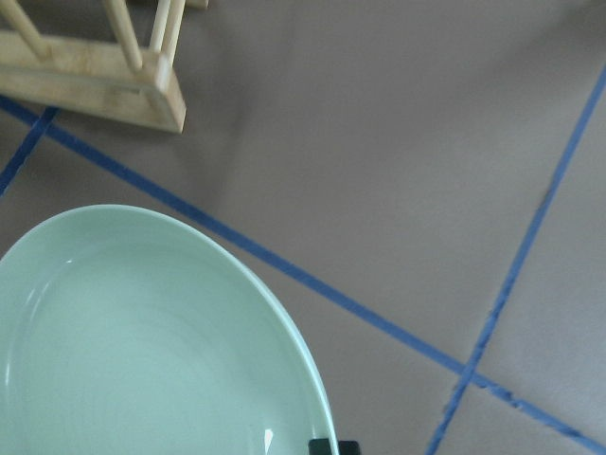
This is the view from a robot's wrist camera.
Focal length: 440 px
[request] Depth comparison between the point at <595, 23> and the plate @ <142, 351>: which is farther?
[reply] Farther: the point at <595, 23>
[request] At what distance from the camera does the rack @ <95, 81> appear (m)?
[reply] It's 0.284 meters away.
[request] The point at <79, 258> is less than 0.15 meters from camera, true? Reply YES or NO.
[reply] NO
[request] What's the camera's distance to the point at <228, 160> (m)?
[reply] It's about 0.334 meters away.
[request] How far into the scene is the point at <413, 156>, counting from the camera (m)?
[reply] Looks like 0.359 meters.
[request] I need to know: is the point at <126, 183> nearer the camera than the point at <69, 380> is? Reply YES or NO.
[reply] NO
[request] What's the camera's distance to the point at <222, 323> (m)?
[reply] Somewhere near 0.187 meters.
